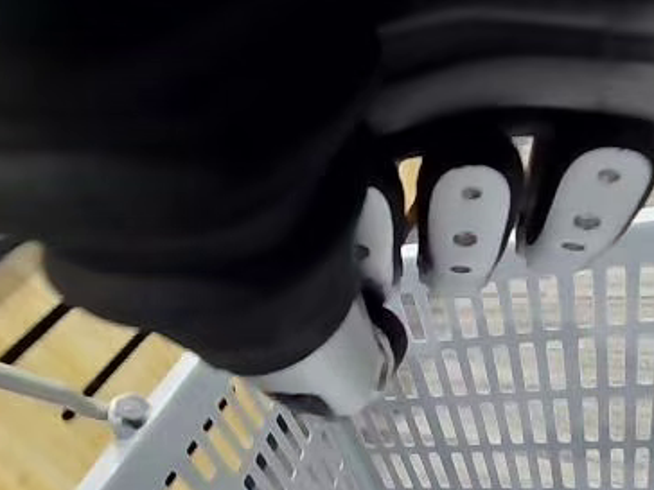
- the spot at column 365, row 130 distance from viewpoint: 70 mm
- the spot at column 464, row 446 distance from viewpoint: 331 mm
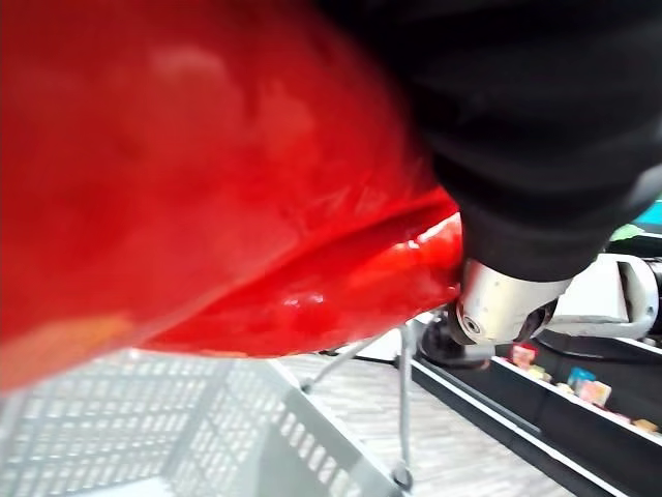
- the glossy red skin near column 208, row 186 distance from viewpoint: 56 mm
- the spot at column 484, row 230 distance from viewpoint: 77 mm
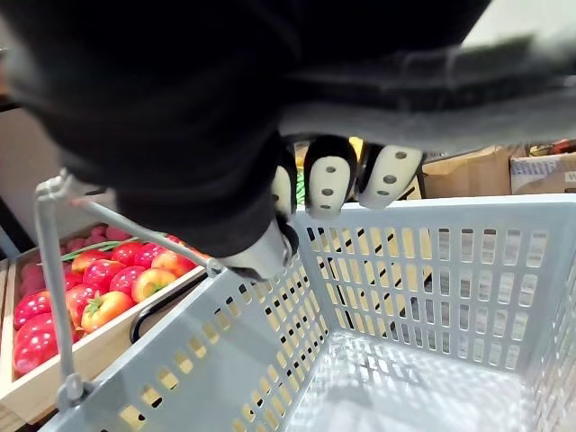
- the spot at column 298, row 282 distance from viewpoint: 327 mm
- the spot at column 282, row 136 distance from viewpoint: 65 mm
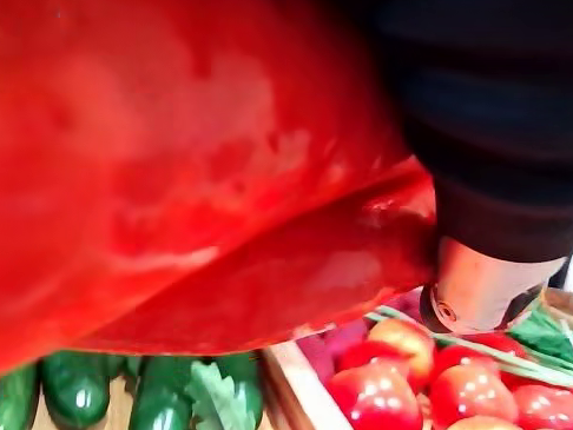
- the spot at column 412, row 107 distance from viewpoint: 61 mm
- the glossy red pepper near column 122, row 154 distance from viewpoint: 54 mm
